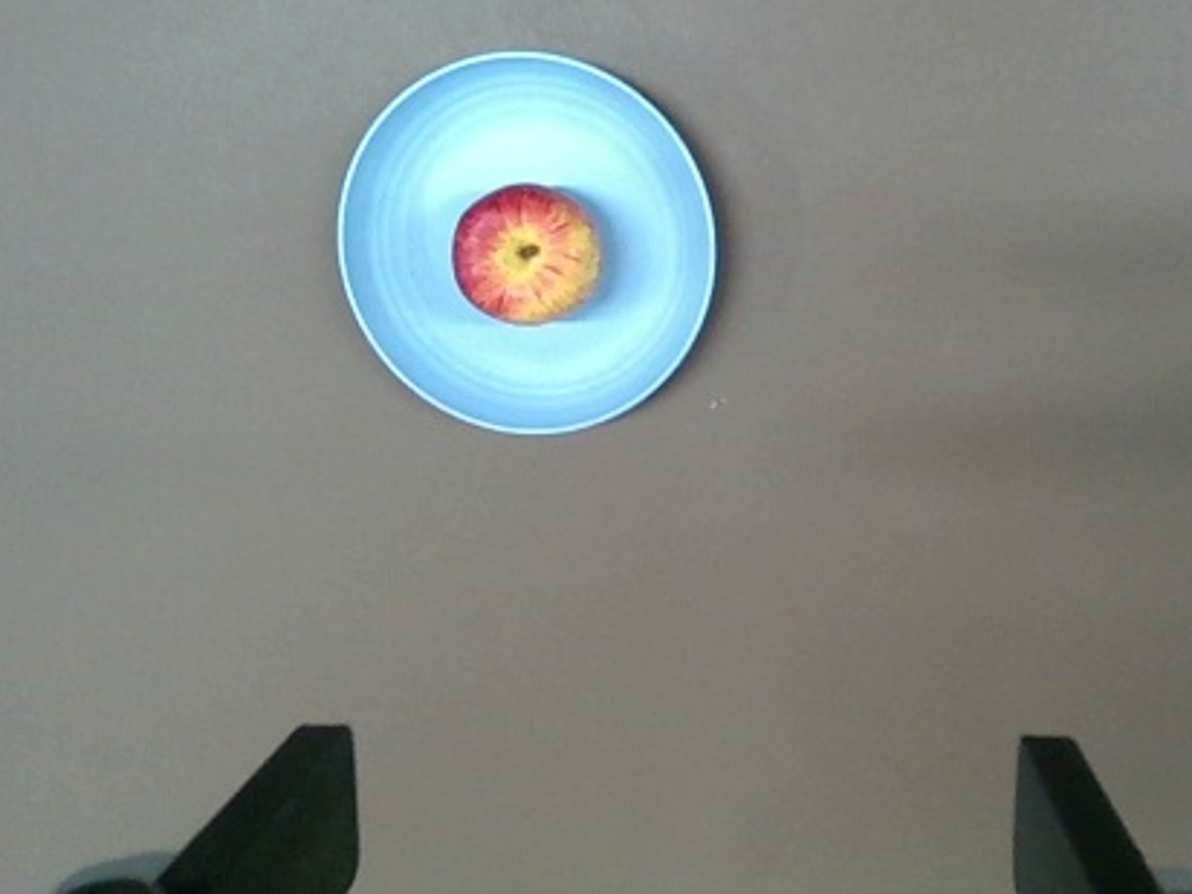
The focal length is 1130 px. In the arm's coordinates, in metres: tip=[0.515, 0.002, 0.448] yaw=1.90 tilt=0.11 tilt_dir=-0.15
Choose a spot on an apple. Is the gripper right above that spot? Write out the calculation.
Apple: pixel (528, 250)
Where the gripper would land: (783, 334)
Offset right in the picture ≈ -0.120 m
Offset up in the picture ≈ 0.053 m
Picture right, in the arm's axes = (cos(yaw), sin(yaw)) = (cos(1.90), sin(1.90)) = (-0.323, 0.946)
Picture up, in the arm's axes = (-sin(yaw), cos(yaw)) = (-0.946, -0.323)
Move = offset right × picture right + offset up × picture up = -0.120 × (-0.323, 0.946) + 0.053 × (-0.946, -0.323) = (-0.011, -0.131) m
Target = tip + move = (0.515, 0.002) + (-0.011, -0.131) = (0.504, -0.129) m
Distance to move = √((-0.011)² + (-0.131)²) = 0.131 m
Lined up (within 0.02 m)? 0.131 ≥ 0.02, so no
